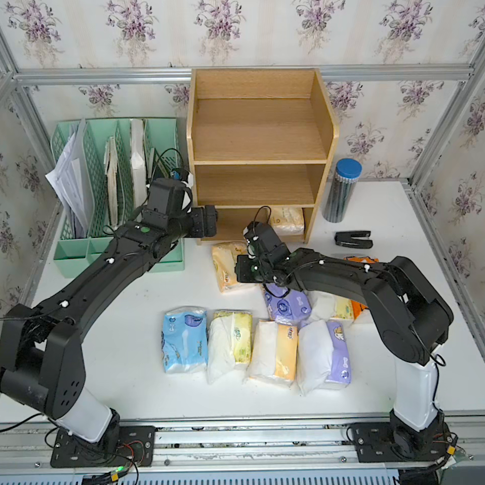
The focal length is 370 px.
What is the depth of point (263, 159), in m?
0.834
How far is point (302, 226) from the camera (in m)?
1.043
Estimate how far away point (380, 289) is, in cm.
52.3
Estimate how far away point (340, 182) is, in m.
1.003
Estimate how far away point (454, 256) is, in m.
1.088
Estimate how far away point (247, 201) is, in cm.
96.4
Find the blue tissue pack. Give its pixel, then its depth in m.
(183, 324), 0.861 m
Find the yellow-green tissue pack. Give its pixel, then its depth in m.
(228, 330), 0.848 m
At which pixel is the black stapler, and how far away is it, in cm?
(353, 238), 106.4 cm
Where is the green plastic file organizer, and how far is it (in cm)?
(105, 169), 96.1 cm
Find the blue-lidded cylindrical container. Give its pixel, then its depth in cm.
(348, 171), 99.0 cm
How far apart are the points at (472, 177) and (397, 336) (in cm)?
71.5
